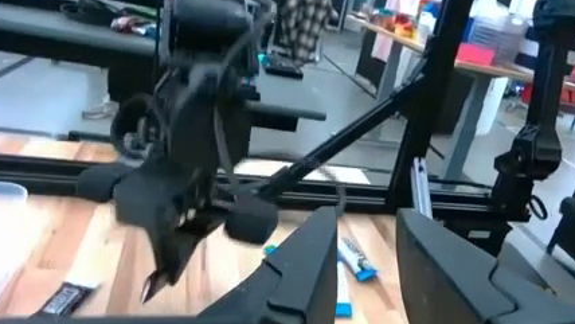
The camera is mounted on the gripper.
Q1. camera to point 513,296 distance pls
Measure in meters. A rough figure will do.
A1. 0.06 meters.

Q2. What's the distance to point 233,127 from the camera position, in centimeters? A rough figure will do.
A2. 33 centimeters.

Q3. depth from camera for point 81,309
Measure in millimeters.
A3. 430 millimeters.

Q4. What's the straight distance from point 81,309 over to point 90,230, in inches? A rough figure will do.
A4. 5 inches.

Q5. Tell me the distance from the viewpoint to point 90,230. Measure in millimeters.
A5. 544 millimeters.

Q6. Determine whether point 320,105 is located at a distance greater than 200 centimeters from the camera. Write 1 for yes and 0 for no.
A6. 0

